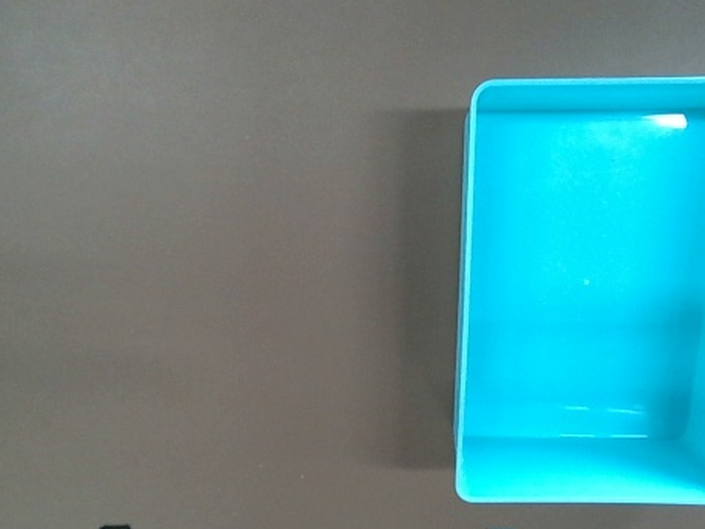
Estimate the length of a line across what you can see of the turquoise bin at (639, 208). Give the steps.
Real size: about 31.6 cm
Edges: (635, 502), (651, 80)
Apparent size = sqrt((651 - 635)^2 + (502 - 80)^2) = 422 px
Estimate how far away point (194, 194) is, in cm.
52.9
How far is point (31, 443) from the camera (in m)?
0.602
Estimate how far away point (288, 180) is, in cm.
52.2
